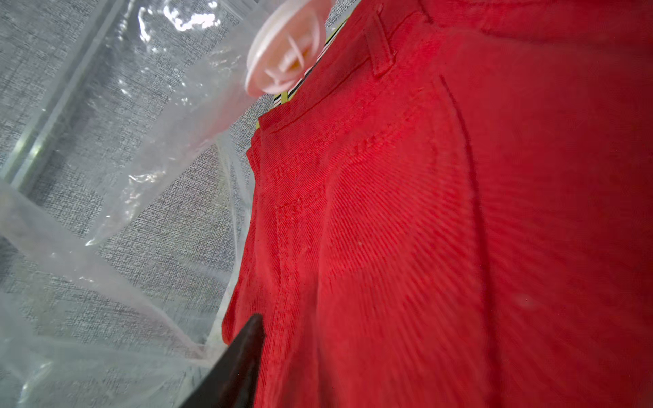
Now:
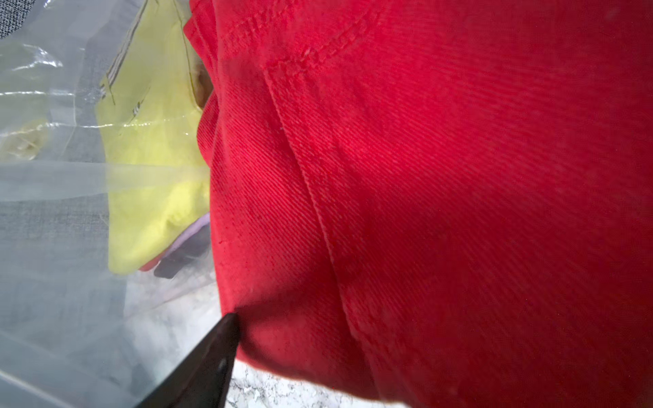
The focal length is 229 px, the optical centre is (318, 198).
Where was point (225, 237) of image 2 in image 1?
moved
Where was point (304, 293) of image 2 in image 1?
moved
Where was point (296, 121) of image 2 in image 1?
moved
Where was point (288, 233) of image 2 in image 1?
moved
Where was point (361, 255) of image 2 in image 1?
moved
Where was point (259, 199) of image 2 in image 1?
moved
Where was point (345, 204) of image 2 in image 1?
moved
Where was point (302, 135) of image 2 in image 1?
moved
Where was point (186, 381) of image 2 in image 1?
on the gripper
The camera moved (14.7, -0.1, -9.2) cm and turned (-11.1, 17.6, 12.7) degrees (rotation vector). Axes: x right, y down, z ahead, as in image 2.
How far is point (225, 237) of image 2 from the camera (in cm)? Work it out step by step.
In image 1: it moved, so can't triangulate
Depth ≈ 9.5 cm
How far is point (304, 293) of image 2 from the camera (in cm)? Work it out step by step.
In image 1: it moved, so can't triangulate
Depth ≈ 8.2 cm
